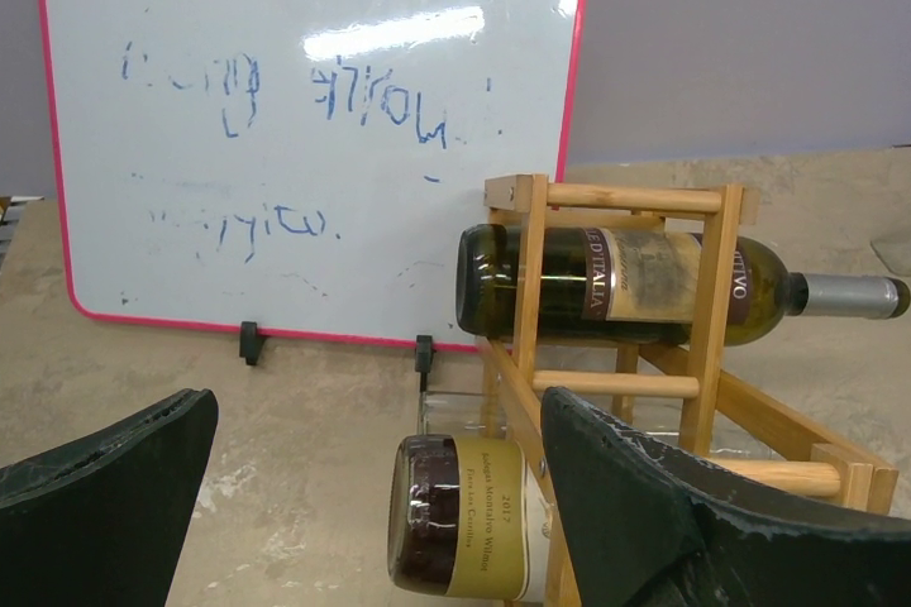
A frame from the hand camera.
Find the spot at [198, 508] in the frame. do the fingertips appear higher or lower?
higher

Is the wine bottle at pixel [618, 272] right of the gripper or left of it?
right

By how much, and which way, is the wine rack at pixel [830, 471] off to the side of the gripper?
right: 170 mm

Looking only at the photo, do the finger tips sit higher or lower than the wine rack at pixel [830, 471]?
higher

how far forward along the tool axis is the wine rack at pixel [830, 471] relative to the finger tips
10 mm

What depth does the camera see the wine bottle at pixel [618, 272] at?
323 mm

